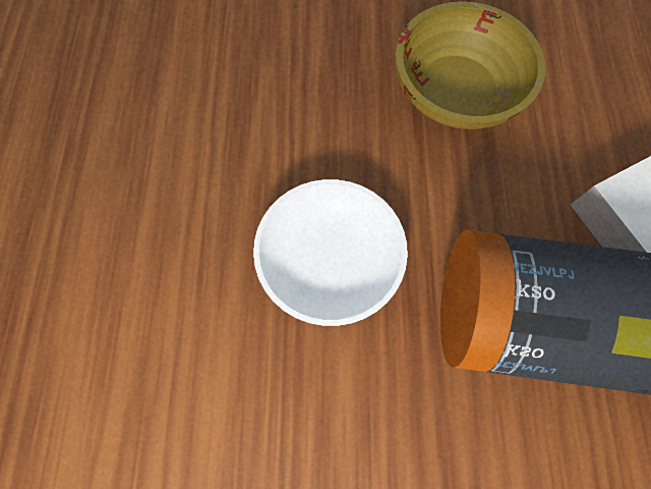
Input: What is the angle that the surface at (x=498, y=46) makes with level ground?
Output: 52°.
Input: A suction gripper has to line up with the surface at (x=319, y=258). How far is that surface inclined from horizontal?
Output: 0°.
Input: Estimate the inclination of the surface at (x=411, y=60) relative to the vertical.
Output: 39°.
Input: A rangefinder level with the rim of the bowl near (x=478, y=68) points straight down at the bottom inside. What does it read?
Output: 26 millimetres.
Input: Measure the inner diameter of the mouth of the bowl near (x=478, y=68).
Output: 85 millimetres.
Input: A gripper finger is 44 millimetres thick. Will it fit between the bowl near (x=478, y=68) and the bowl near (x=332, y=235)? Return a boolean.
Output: True
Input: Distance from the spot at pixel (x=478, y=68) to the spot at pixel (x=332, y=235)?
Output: 162 millimetres.
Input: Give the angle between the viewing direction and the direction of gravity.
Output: 19°.
